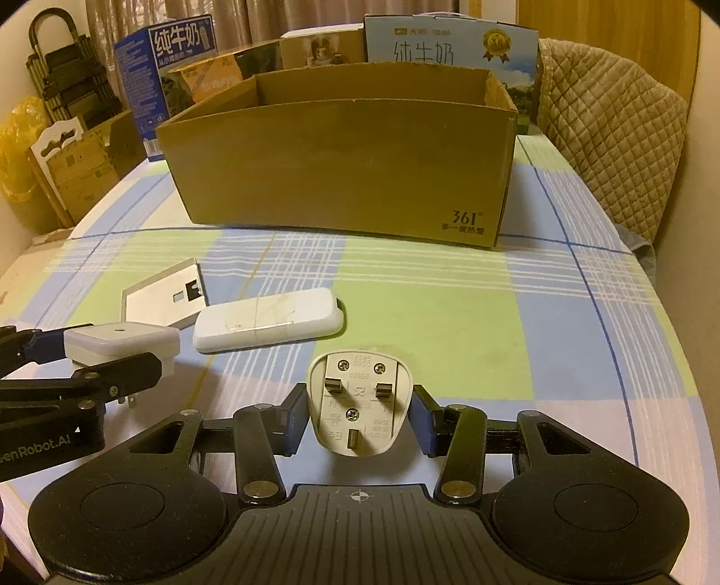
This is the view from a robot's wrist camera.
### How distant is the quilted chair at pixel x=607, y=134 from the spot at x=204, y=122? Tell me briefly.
Roughly 28.6 inches in a straight line.

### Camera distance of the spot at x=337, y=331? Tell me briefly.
I'd say 9.4 inches.

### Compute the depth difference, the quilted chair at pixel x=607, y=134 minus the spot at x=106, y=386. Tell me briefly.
The quilted chair at pixel x=607, y=134 is farther by 14.7 inches.

